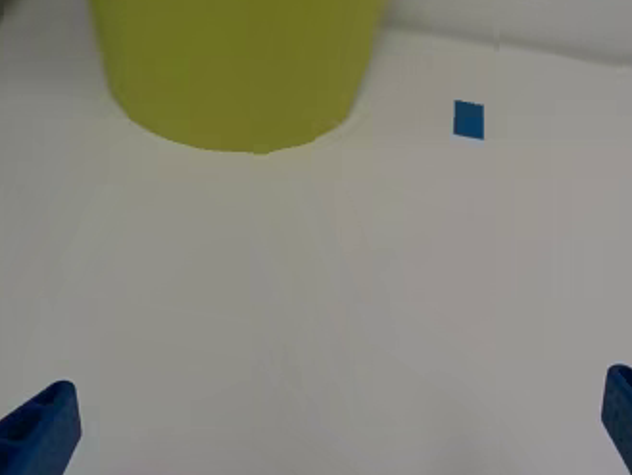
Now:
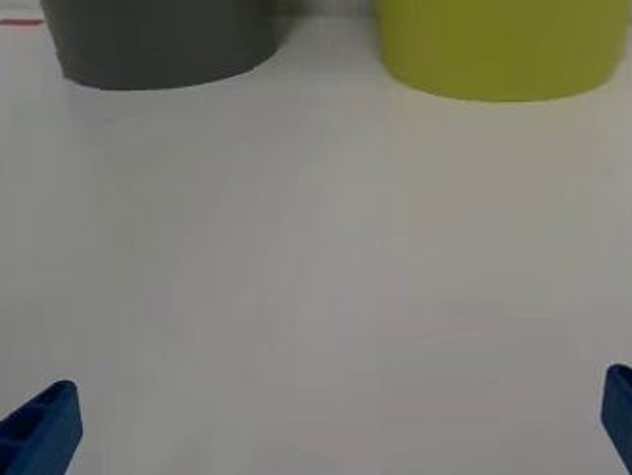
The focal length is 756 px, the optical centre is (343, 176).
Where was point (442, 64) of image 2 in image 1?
[163, 104]
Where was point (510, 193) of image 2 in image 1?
[201, 305]
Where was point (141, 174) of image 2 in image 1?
out of view
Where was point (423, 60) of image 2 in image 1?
[144, 95]
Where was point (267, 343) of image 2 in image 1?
out of view
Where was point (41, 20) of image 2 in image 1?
out of view
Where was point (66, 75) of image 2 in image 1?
out of view
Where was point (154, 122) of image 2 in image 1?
out of view
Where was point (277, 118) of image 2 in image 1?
out of view
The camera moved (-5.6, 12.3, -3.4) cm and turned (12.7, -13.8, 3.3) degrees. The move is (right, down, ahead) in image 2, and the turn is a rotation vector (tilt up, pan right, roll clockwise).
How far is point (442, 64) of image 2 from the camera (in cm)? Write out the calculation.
Same point in image 1: (163, 104)
Lens distortion: small
Corrected for the turn = (163, 104) rotated by (-12.7, 13.8, -3.3) degrees = (350, 278)
Parallax in y = 278 − 64 = 214 px
Pixels from centre = 278 − 176 = 102 px
Depth = (focal length × move down − pixels from centre × move ahead) / parallax = (756 × 12.3 − 102 × (-3.4)) / 214 = (9298.8 − (-346.8)) / 214 = 9645.6 / 214 = 45.1 cm
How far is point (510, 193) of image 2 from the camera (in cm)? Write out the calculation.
Same point in image 1: (201, 305)
Lens distortion: small
Corrected for the turn = (201, 305) rotated by (-12.7, 13.8, -3.3) degrees = (395, 488)
Parallax in y = 488 − 193 = 295 px
Pixels from centre = 488 − 176 = 312 px
Depth = (focal length × move down − pixels from centre × move ahead) / parallax = (756 × 12.3 − 312 × (-3.4)) / 295 = (9298.8 − (-1060.8)) / 295 = 10359.6 / 295 = 35.1 cm
